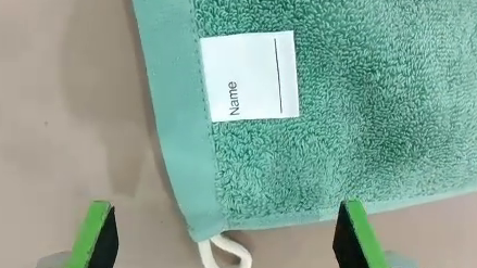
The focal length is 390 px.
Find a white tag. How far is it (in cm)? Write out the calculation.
Location: (251, 76)
Opposite edges: (205, 80), (296, 73)
Apparent size = √((296 - 205)² + (80 - 73)²) = 91 px
Actual size ≈ 3.1 cm
Depth = focal length × actual size / apparent size = 390 × 3.1 / 91 = 13.3 cm
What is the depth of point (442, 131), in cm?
14.7
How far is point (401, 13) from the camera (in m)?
0.126
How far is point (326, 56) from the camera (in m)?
0.130
